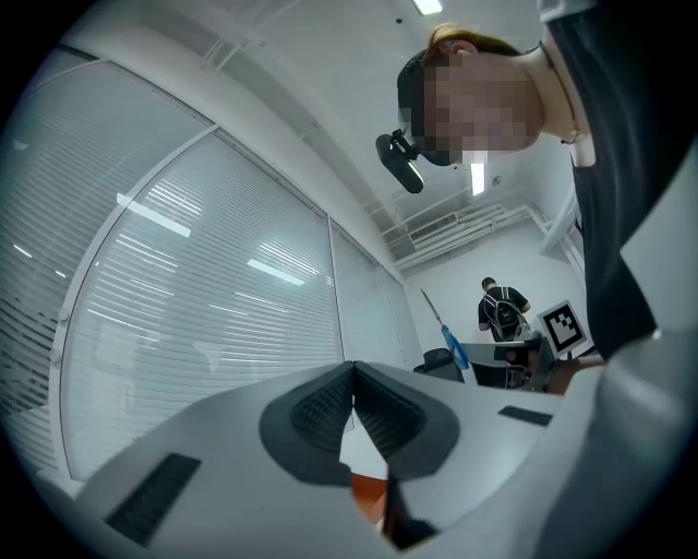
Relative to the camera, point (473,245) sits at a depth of 2.72m.
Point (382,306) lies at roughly 1.70m from the camera.
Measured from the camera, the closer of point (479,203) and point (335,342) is point (335,342).
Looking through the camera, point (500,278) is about 2.24m away.
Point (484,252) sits 2.54m from the camera.
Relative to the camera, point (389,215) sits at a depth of 2.71m.
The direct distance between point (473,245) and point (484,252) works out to 0.27m.
